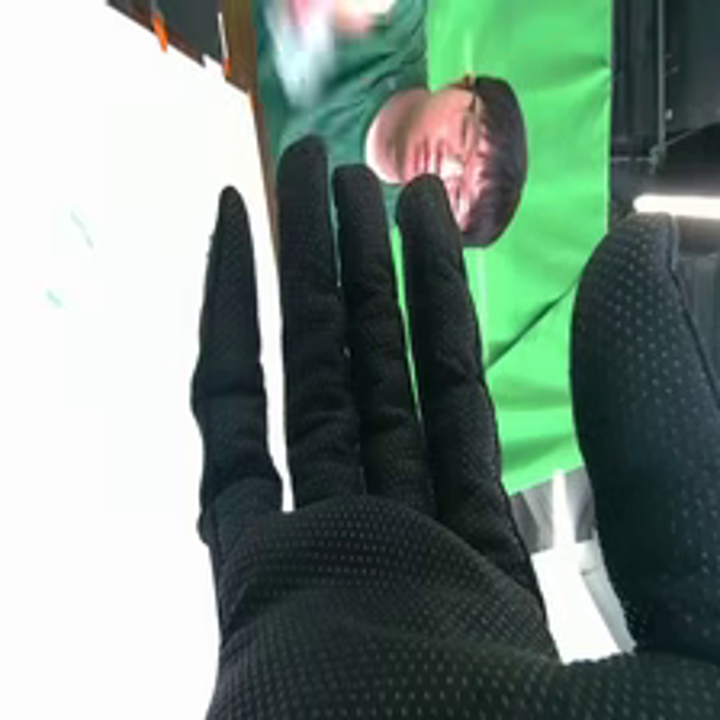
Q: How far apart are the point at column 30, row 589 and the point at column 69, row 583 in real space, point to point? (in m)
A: 0.015 m
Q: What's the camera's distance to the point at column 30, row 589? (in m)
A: 0.141 m
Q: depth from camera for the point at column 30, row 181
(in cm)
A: 15.1 cm
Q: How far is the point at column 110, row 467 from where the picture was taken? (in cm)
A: 17.8 cm
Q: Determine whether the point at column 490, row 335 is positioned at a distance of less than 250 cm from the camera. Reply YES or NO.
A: YES
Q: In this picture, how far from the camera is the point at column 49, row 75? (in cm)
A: 16.4 cm
